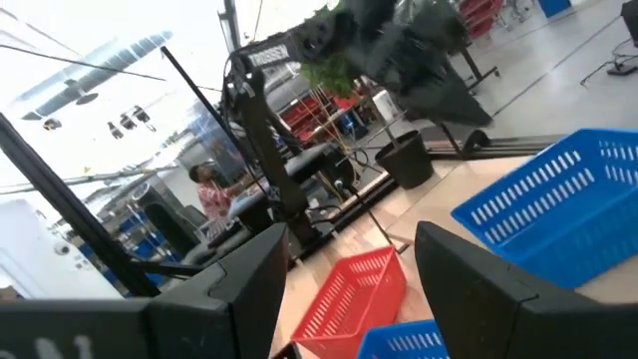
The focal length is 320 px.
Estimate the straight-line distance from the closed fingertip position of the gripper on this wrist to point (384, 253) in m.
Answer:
0.371

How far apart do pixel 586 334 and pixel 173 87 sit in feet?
13.453

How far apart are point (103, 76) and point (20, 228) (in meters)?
1.605

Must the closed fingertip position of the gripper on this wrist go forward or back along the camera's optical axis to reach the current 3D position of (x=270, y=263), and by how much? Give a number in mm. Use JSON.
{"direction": "back", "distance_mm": 28}

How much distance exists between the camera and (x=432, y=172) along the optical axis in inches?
29.01

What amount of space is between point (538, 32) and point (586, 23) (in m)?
0.669

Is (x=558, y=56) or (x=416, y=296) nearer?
(x=416, y=296)

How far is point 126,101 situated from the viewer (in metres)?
3.492

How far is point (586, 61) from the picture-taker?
2.756m

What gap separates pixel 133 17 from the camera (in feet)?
9.643

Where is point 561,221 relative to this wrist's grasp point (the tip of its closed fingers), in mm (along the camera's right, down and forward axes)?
(225, 22, 212)

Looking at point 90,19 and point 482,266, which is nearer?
point 482,266

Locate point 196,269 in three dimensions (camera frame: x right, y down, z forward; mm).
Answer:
(-289, 198, 722)

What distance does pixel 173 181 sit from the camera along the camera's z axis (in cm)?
366.1

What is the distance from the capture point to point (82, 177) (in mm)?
3430

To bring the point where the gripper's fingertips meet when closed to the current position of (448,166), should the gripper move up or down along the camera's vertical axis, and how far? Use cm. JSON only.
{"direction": "up", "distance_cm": 5.1}

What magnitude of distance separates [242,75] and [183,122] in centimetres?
344.3

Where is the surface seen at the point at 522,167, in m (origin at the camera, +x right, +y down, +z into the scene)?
(0.205, -0.015, 0.337)

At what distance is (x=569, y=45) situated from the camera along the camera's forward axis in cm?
307.8

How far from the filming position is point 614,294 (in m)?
0.218

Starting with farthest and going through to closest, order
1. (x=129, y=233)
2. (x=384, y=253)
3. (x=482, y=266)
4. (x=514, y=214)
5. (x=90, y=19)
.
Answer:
(x=129, y=233)
(x=90, y=19)
(x=384, y=253)
(x=514, y=214)
(x=482, y=266)

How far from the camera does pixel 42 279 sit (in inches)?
113.04

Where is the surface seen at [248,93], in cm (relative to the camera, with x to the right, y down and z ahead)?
(-15.0, -16.9, 62.7)

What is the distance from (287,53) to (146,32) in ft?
11.076

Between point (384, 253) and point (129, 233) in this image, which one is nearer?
point (384, 253)

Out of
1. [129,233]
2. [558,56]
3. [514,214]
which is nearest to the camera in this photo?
[514,214]

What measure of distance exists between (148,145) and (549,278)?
399.3 cm
